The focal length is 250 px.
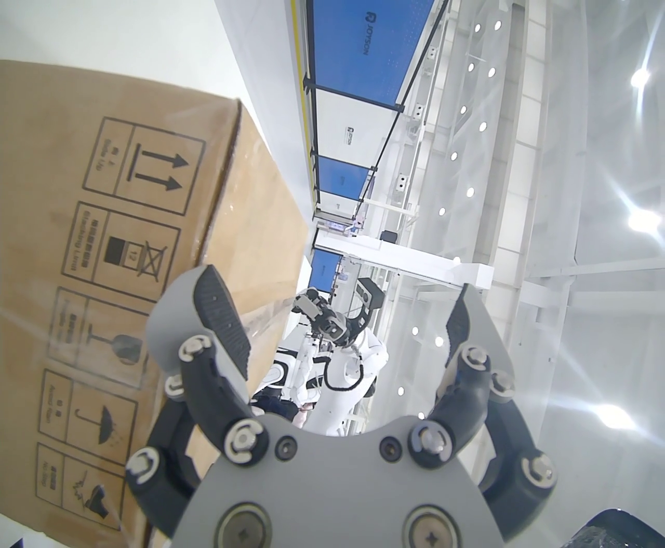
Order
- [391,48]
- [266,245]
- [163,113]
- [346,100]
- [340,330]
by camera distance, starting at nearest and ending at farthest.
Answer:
[163,113], [266,245], [340,330], [391,48], [346,100]

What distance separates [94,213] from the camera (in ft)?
0.339

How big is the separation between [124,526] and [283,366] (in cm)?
201.0

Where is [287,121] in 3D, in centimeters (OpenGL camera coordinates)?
(-54.3, 162.1, -257.1)

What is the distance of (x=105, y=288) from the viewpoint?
0.104m

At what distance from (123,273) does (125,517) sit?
0.115 meters

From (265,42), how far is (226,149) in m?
2.210

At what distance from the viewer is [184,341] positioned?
0.071 metres

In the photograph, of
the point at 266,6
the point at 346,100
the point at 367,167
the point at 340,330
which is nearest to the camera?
the point at 340,330

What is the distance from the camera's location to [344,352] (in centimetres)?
50.0

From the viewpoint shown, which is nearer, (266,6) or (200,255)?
(200,255)

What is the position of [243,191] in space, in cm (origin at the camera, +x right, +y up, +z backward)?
(-5.0, 4.3, -12.9)

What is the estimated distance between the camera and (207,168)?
4.14 inches

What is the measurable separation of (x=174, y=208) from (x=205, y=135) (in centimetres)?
3.5

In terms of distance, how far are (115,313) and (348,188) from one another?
17.695ft

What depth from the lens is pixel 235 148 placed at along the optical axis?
0.110 m

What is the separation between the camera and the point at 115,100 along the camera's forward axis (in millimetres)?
102

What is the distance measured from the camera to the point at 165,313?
0.073 m

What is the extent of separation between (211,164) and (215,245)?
0.115 feet

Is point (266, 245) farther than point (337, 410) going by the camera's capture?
No

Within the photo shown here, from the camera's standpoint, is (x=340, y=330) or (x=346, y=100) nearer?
(x=340, y=330)

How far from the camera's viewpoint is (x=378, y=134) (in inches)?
128.08

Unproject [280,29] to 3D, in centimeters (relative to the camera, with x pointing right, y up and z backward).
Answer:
(-43.8, 182.7, -174.2)
